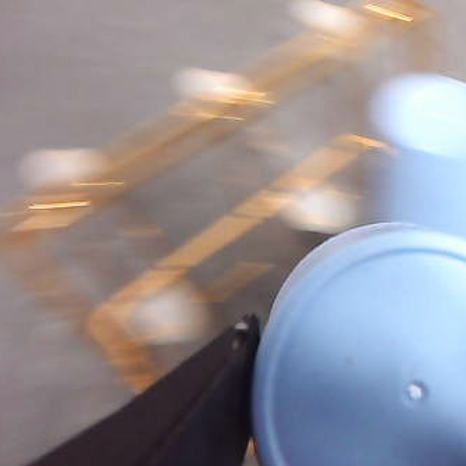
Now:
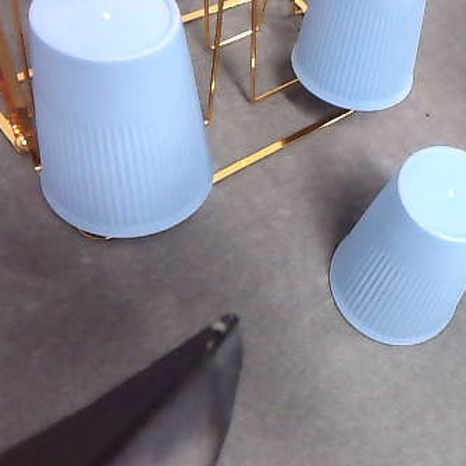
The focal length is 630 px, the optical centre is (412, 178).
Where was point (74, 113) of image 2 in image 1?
hidden
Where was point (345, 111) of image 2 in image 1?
hidden
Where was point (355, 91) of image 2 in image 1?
hidden
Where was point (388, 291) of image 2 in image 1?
out of view
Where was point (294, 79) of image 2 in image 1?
hidden
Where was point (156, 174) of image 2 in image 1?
hidden
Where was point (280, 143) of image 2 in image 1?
hidden
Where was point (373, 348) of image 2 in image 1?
out of view
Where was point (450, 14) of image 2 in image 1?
out of view
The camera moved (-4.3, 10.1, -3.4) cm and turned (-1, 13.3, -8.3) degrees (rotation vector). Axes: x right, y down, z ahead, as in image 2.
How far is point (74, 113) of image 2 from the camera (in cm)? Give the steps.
In image 1: hidden, so can't triangulate
Depth ≈ 26.2 cm
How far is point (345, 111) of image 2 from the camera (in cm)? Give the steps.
In image 1: hidden, so can't triangulate
Depth ≈ 46.3 cm
